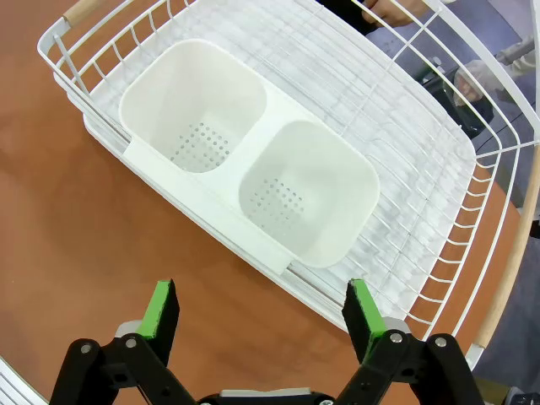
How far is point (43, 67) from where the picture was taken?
0.903ft

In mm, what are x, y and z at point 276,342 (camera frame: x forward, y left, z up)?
(290, -5, -136)

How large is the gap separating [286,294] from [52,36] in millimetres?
339

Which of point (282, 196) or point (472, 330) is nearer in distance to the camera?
point (282, 196)

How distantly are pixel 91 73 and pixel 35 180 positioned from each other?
0.14 m

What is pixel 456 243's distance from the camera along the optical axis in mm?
331

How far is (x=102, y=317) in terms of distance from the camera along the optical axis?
0.26 metres

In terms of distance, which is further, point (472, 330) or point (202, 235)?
point (472, 330)

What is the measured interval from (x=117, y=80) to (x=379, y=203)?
1.056 feet

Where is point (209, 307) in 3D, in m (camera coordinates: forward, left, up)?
(0.283, 0.059, -0.097)

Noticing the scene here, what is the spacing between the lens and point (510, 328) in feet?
3.64

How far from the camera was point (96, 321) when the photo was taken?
25.9cm

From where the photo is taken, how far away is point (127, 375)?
91 millimetres

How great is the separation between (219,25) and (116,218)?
249 mm

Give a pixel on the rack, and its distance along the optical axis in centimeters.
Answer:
[422, 168], 34.4 centimeters

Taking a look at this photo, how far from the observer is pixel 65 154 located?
0.895 feet

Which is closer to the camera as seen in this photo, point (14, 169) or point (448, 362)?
point (448, 362)

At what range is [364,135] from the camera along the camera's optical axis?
1.093ft
